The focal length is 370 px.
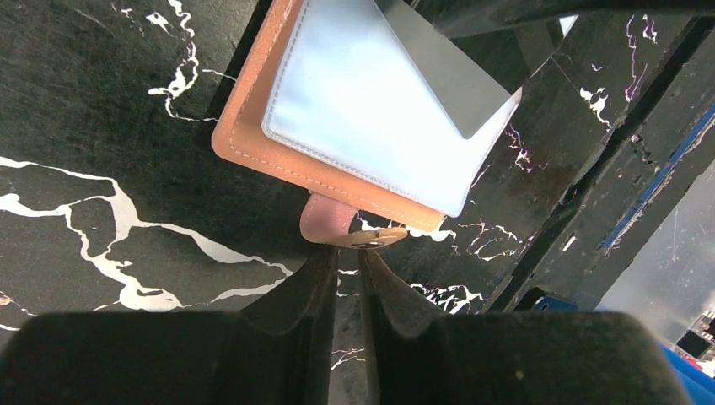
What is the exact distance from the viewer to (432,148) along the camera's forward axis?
137 mm

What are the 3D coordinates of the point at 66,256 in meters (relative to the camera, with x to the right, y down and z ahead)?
(-0.084, 0.015, 0.107)

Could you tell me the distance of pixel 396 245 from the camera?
16.8cm

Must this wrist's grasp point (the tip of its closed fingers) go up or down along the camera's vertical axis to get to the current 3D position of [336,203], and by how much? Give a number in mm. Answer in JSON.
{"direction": "up", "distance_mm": 18}

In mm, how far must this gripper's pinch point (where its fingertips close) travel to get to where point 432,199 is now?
41

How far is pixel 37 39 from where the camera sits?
83 mm

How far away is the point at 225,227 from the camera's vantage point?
12.5 centimetres

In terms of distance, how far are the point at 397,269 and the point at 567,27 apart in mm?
123

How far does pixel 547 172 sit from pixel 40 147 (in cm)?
21.2

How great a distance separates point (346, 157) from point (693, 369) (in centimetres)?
39.5

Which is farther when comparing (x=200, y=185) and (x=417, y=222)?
(x=417, y=222)

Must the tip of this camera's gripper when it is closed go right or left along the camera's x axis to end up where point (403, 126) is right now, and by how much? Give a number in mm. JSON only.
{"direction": "right", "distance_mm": 21}

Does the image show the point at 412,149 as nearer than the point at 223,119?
No

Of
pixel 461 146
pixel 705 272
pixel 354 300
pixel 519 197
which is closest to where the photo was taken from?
pixel 461 146

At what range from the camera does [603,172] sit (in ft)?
0.756

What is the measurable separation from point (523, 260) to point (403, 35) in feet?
0.633

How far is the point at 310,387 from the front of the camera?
0.226 ft

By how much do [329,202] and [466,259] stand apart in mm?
98

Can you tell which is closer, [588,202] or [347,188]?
[347,188]

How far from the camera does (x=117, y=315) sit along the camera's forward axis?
0.109 feet

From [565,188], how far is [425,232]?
3.87 inches

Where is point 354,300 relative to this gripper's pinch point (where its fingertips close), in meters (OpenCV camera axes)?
(0.004, 0.027, 0.023)

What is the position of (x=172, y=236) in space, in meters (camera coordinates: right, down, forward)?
(-0.058, 0.010, 0.118)

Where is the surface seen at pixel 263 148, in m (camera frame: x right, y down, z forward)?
(-0.027, -0.018, 0.113)

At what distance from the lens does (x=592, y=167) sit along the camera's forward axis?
23.1 centimetres

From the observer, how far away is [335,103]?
0.366 ft

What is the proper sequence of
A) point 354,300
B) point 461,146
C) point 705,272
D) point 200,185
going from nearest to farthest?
point 200,185, point 461,146, point 354,300, point 705,272
